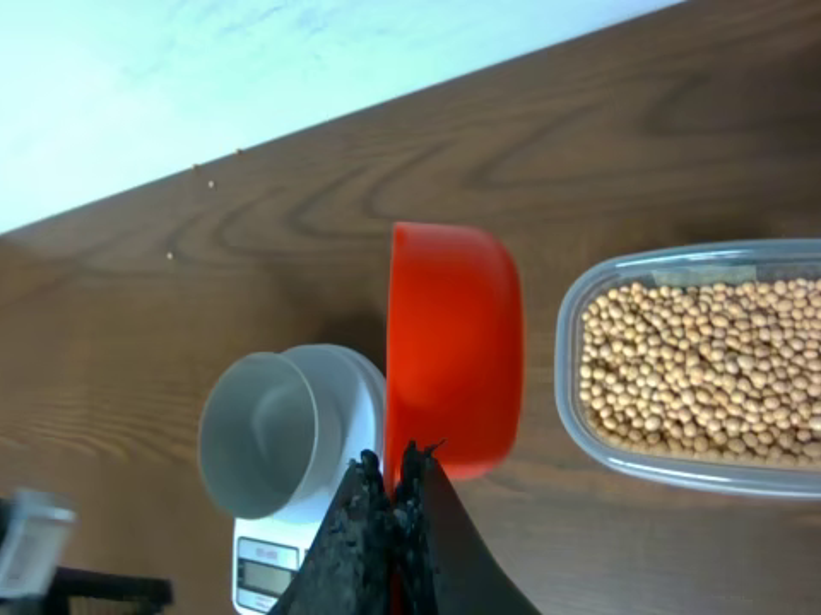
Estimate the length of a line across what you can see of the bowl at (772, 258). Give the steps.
Actual size ≈ 12.0 cm
Edges: (742, 241), (742, 492)
Apparent size = 492 - 241 = 251 px
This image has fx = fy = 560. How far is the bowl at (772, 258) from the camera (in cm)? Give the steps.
Depth = focal length * actual size / apparent size = 560 * 12.0 / 251 = 26.8 cm
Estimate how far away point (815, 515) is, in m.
0.29
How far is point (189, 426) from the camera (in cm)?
56.8
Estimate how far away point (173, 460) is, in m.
0.57
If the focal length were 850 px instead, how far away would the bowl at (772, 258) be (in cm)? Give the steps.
Depth = focal length * actual size / apparent size = 850 * 12.0 / 251 = 40.6 cm
